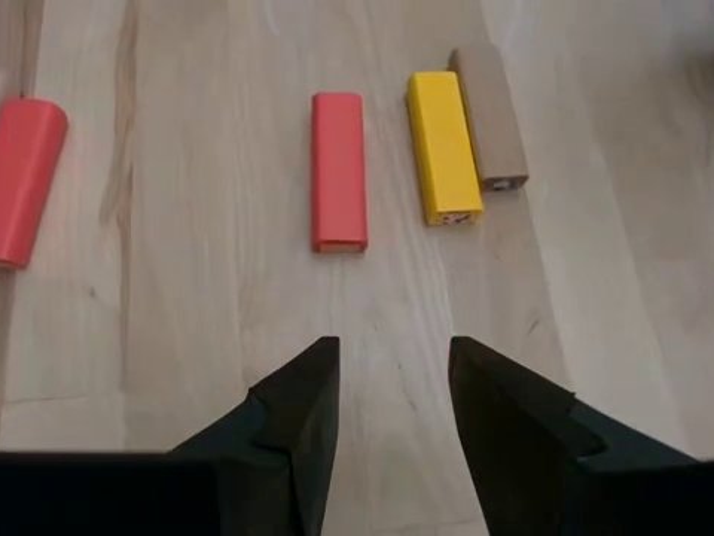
**Question:** If the tan block at (488, 116) and the red block at (338, 149) traded places in a tray, with the tan block at (488, 116) moving to where the red block at (338, 149) is, which way in the image would the tan block at (488, 116) move, left or right?
1) right 2) left
**Answer:** 2

**Question:** Of the right or left border of the picture, which does the tan block at (488, 116) sit nearer to?
1) left 2) right
**Answer:** 2

